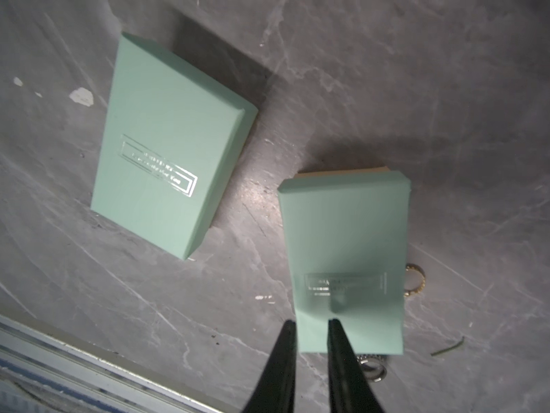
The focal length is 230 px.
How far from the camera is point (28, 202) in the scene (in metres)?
0.175

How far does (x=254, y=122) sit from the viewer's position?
0.120 meters

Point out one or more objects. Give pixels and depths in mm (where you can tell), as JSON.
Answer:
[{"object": "table", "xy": [464, 107], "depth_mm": 95}, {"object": "mint-green box", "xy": [343, 231]}]

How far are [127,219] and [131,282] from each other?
0.081 meters

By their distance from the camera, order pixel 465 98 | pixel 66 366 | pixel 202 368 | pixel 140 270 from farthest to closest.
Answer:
1. pixel 66 366
2. pixel 202 368
3. pixel 140 270
4. pixel 465 98

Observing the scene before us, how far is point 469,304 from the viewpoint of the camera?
130mm

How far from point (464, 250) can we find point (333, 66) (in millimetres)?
116

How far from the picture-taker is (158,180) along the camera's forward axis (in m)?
0.111

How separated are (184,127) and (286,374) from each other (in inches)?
3.60

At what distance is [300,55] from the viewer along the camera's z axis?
0.341ft

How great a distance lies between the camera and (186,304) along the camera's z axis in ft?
0.592

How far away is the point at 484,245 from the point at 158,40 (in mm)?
194

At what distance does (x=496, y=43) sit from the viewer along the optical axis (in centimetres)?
8.4

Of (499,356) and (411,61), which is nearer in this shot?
(411,61)

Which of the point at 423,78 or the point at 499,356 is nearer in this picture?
the point at 423,78

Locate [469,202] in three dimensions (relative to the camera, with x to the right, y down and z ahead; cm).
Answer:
(10.2, -0.2, 10.9)

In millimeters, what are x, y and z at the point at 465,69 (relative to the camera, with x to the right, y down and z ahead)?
(83, -56, 90)

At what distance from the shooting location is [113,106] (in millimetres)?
103
